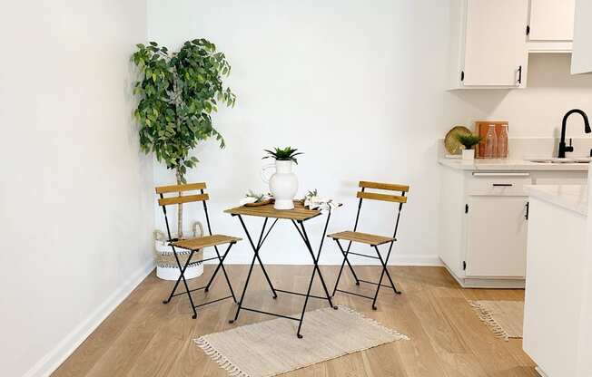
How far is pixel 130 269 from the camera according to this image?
435 cm

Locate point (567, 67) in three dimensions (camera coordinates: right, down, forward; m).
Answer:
(2.33, -1.04, 4.82)

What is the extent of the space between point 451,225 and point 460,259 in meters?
0.36

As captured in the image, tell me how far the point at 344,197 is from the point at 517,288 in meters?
1.61

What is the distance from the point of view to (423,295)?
4227 mm

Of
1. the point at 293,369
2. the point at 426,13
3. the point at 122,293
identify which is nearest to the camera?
the point at 293,369

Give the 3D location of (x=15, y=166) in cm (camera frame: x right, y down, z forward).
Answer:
(-132, -10, 263)

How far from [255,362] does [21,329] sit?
1.20 metres

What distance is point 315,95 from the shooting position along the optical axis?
495cm

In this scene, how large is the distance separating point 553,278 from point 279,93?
117 inches

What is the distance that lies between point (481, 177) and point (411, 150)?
2.67ft

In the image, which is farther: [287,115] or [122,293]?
[287,115]

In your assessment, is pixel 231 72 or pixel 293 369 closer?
pixel 293 369

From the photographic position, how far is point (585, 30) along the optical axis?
2.41m

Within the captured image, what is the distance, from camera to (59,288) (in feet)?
10.2

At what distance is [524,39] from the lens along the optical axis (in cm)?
443

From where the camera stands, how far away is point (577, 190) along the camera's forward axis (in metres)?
2.72

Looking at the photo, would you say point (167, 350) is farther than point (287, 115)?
No

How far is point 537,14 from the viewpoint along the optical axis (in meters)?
4.38

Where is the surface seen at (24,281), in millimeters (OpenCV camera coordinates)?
(-1314, 450, 2707)

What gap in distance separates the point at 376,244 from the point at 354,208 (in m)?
1.20

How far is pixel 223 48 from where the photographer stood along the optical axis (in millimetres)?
4898

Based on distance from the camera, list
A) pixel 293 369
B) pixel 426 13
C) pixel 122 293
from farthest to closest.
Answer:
pixel 426 13
pixel 122 293
pixel 293 369
